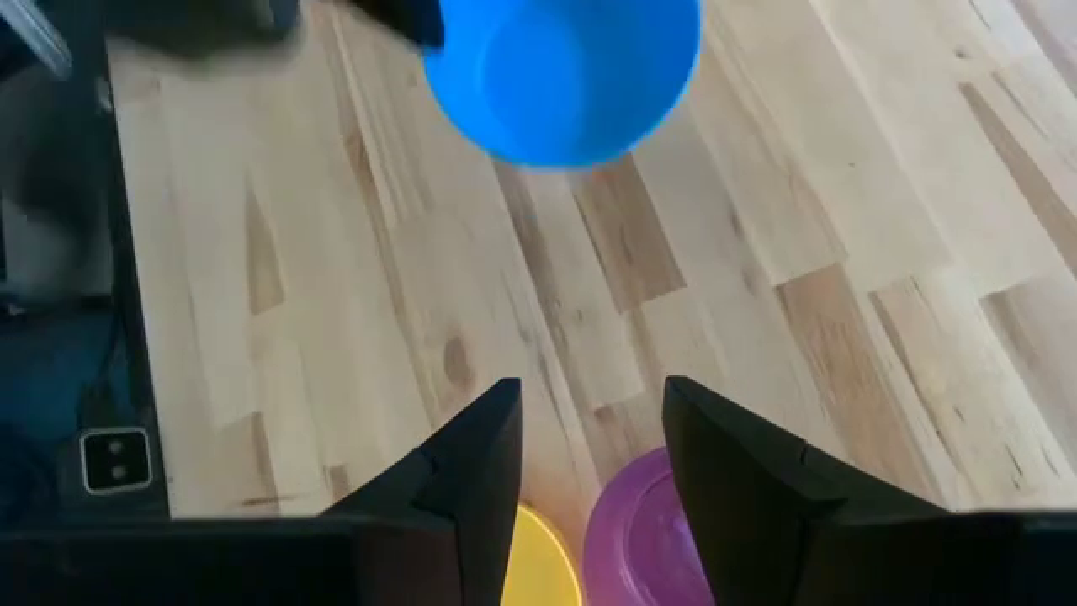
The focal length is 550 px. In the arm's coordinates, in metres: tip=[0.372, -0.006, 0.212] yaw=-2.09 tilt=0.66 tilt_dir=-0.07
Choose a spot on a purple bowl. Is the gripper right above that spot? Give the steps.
Purple bowl: pixel (648, 531)
Going straight down, the gripper lands at: (692, 421)
Error right in the picture ≈ -0.028 m
Error up in the picture ≈ -0.061 m
Picture right, in the arm's axes = (cos(yaw), sin(yaw)) = (cos(-2.09), sin(-2.09)) = (-0.496, -0.868)
Picture up, in the arm's axes = (-sin(yaw), cos(yaw)) = (0.868, -0.496)
Move = error right · picture right + error up · picture up = -0.028 · (-0.496, -0.868) + (-0.061) · (0.868, -0.496) = (-0.039, 0.055) m
Target = tip + move = (0.372, -0.006) + (-0.039, 0.055) = (0.333, 0.049) m
Length of the move = √((-0.039)² + 0.055²) = 0.067 m
Lined up (within 0.02 m)? 0.067 ≥ 0.02, so no
